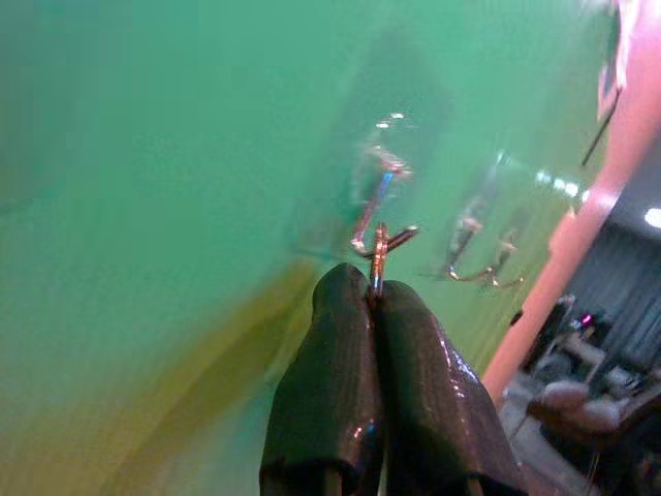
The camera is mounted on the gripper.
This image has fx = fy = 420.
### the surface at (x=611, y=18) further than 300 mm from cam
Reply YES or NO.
NO

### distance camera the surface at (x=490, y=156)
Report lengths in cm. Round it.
It's 15 cm away.

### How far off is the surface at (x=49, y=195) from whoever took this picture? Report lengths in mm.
It's roughly 53 mm from the lens.

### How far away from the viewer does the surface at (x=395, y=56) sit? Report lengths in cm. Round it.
It's about 9 cm away.

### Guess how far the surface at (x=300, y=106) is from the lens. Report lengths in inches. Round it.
Roughly 3 in from the viewpoint.

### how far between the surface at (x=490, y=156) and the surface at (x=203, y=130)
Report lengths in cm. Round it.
12 cm

